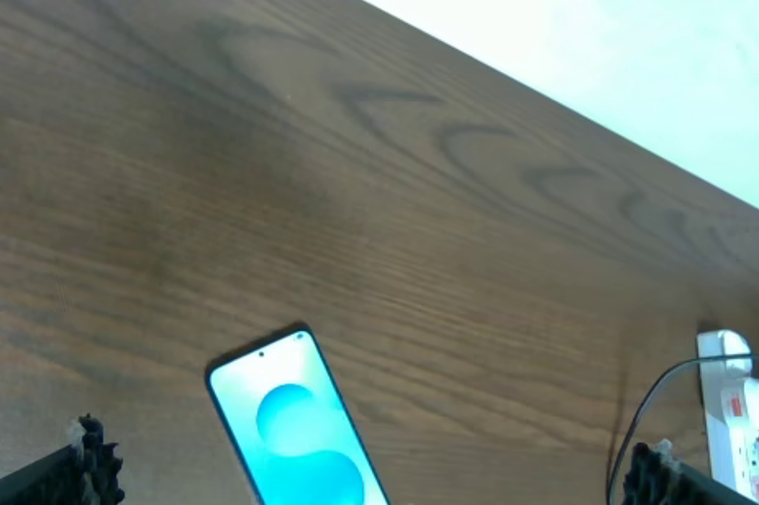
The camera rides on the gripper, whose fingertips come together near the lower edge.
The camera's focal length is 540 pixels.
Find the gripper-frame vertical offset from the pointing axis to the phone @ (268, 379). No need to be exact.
0.12 m down
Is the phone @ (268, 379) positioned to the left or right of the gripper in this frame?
left
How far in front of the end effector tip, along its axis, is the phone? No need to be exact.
0.20 m
